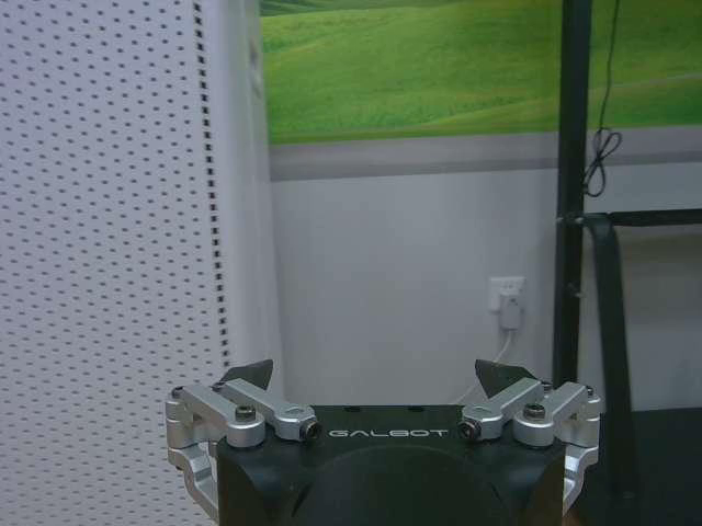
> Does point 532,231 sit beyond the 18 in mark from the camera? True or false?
True
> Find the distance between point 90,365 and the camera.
53.7 cm
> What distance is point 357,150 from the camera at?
101.9 cm
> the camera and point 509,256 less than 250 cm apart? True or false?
True
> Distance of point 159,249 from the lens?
51.8 cm
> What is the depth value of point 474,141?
101.7 cm
